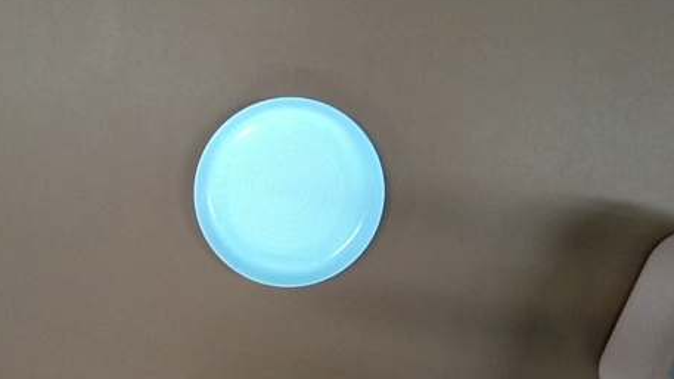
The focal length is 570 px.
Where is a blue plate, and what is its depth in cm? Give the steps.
Pixel: (288, 179)
Opposite edges: (222, 259), (356, 126)
Apparent size = √((356 − 222)² + (259 − 126)²) = 189 px
Physical size ≈ 18.5 cm
Distance = focal length × physical size / apparent size = 570 × 18.5 / 189 = 55.8 cm
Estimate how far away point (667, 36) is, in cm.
53.3
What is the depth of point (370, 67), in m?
0.550
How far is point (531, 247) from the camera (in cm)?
57.9
